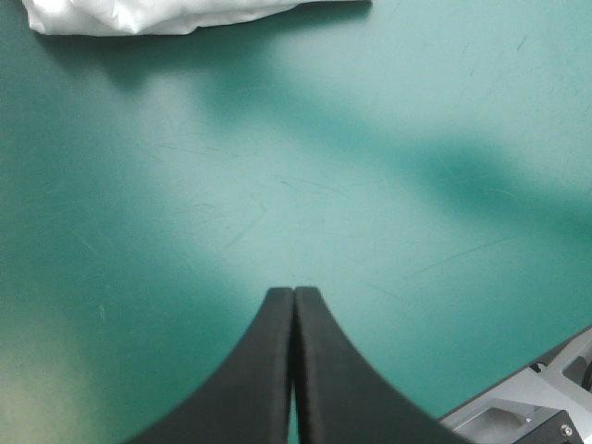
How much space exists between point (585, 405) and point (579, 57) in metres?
0.35

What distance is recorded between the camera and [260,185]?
1.094 ft

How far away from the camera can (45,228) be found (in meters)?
0.31

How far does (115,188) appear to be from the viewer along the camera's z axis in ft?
1.04

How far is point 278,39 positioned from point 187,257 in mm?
180

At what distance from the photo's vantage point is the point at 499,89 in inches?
15.03

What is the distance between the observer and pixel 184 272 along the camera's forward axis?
1.035 feet

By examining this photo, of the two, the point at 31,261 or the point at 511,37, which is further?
the point at 511,37

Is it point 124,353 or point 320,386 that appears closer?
point 320,386

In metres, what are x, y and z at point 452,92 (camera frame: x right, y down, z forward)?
(0.130, -0.086, 0.374)

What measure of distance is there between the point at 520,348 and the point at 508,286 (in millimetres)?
46

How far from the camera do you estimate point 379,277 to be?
33.7cm

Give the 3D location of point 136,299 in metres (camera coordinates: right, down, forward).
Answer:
(-0.104, 0.067, 0.308)

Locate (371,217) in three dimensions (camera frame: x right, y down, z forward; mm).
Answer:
(59, 14, 344)

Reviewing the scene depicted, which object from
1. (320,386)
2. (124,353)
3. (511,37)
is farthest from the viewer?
(511,37)

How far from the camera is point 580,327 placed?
358mm

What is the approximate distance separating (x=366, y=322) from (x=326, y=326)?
0.817ft

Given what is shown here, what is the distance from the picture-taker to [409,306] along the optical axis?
33.7cm

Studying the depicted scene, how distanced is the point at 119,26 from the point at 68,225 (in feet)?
0.45

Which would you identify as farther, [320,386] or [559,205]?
[559,205]

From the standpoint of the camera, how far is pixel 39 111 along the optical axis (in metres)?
0.32

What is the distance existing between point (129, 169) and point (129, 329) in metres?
0.11

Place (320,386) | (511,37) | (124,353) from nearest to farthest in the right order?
1. (320,386)
2. (124,353)
3. (511,37)
